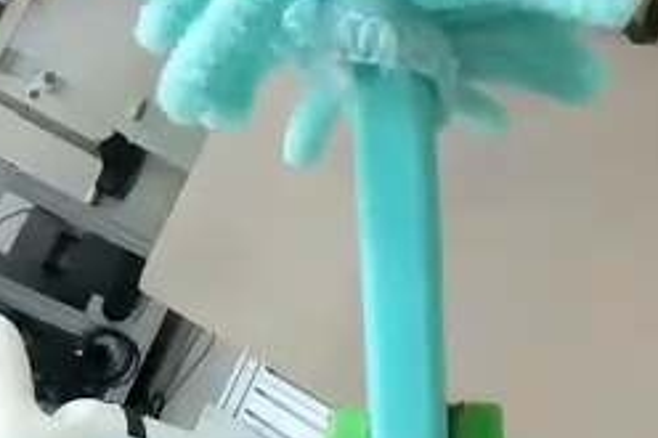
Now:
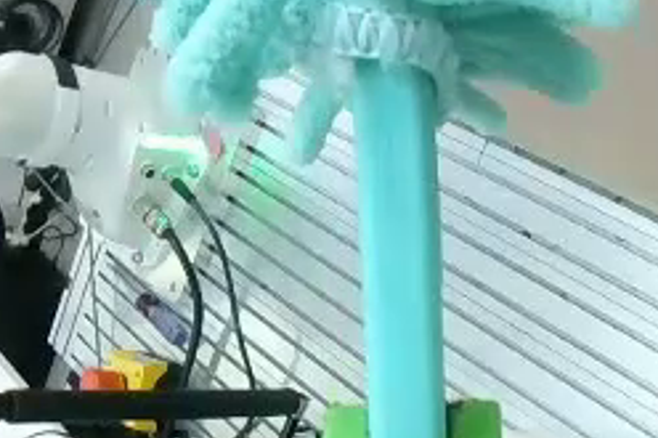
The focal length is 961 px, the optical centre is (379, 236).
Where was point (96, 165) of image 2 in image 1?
out of view
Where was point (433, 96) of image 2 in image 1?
on the gripper
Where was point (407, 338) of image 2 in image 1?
moved
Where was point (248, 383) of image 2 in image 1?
out of view
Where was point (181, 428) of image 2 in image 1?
out of view
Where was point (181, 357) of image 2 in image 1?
out of view
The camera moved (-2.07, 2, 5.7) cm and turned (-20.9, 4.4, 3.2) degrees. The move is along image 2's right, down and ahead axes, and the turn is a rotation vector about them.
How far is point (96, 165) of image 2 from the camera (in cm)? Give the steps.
Same point in image 1: out of view, so can't triangulate
Depth ≈ 100.2 cm
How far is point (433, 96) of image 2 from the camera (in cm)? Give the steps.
Same point in image 1: it moves with the camera, so can't triangulate
Depth ≈ 11.5 cm
